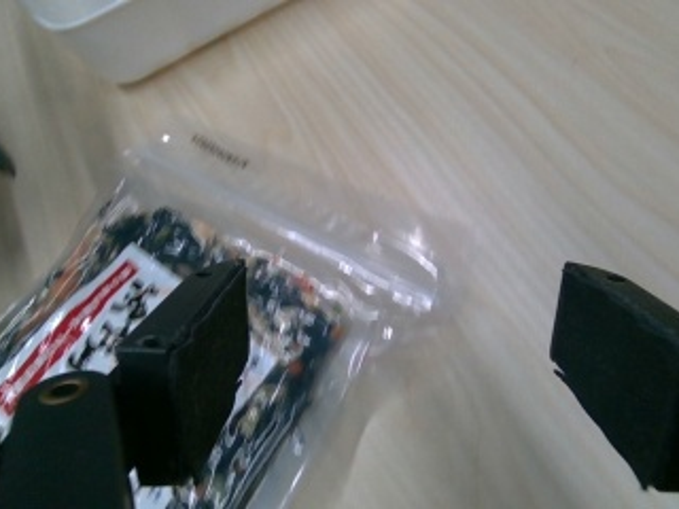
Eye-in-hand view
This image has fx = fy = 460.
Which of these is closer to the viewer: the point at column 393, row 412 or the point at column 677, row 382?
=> The point at column 677, row 382.
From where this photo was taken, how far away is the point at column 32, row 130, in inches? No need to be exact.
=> 12 inches.
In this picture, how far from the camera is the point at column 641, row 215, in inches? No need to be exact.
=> 7 inches.
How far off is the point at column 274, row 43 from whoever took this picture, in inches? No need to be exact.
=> 11 inches.
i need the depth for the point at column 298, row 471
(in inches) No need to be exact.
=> 7 inches.
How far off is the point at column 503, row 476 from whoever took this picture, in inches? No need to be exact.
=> 6 inches.
